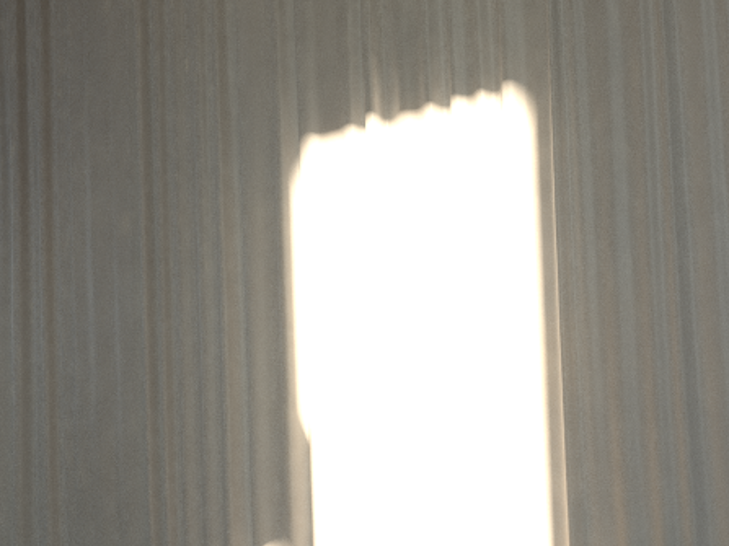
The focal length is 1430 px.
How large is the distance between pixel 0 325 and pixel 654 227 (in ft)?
19.1

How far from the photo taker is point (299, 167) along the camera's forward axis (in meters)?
10.6

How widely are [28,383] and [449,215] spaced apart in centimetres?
416

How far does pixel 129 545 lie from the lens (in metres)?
10.9

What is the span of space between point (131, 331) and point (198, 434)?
1069 mm

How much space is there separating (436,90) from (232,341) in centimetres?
231

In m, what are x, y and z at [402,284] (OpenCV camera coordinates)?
(0.25, 0.09, 9.88)

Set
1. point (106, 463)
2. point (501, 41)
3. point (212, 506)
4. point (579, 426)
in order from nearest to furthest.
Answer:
1. point (579, 426)
2. point (501, 41)
3. point (212, 506)
4. point (106, 463)

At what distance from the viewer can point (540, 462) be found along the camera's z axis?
29.8 feet

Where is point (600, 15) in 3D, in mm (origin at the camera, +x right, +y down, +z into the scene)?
(1413, -1525, 9286)

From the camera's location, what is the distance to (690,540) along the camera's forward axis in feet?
27.6

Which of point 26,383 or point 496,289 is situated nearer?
point 496,289

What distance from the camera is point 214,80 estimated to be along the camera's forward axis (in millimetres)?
10986

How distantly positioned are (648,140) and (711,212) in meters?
0.61

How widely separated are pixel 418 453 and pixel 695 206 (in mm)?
2339

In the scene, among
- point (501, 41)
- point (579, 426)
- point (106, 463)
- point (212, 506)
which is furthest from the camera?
point (106, 463)

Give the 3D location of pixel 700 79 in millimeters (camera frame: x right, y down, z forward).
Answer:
(1926, -1087, 8861)

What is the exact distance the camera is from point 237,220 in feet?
35.5

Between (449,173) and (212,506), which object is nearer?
(449,173)

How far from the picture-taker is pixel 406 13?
33.3 ft

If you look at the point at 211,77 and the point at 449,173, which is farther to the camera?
the point at 211,77

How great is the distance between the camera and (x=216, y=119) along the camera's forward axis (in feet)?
35.9

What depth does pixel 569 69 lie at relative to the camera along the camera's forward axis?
9.38m
